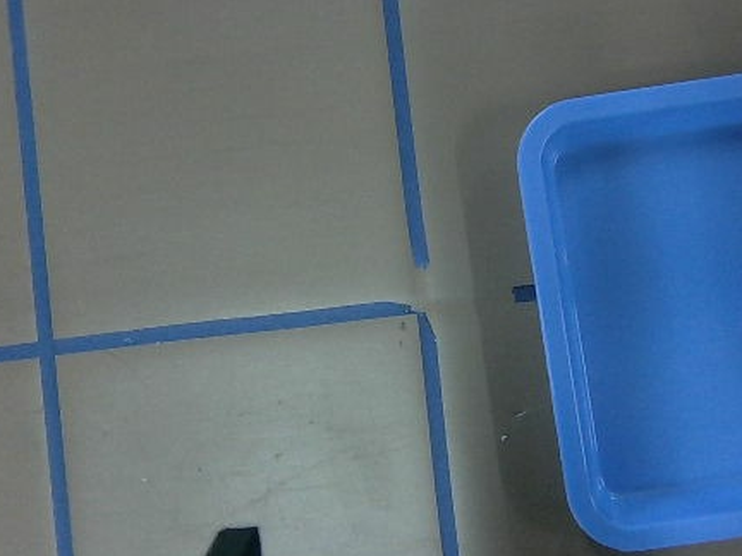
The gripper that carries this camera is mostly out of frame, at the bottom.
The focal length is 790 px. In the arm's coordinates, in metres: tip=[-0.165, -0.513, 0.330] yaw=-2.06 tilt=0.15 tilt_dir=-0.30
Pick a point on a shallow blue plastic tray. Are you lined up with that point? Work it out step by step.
Shallow blue plastic tray: at (686, 203)
Where the gripper would land: (483, 360)
Offset right in the picture: about 0.127 m
Offset up in the picture: about 0.098 m
Picture right, in the arm's axes = (cos(yaw), sin(yaw)) = (cos(-2.06), sin(-2.06)) = (-0.470, -0.883)
Picture up, in the arm's axes = (-sin(yaw), cos(yaw)) = (0.883, -0.470)
Move = offset right * picture right + offset up * picture up = 0.127 * (-0.470, -0.883) + 0.098 * (0.883, -0.470) = (0.027, -0.158) m
New position = tip + move = (-0.165, -0.513) + (0.027, -0.158) = (-0.138, -0.671) m
Length of the move = sqrt(0.027^2 + (-0.158)^2) = 0.160 m
Lined up (within 0.02 m)? 0.160 >= 0.02, so no
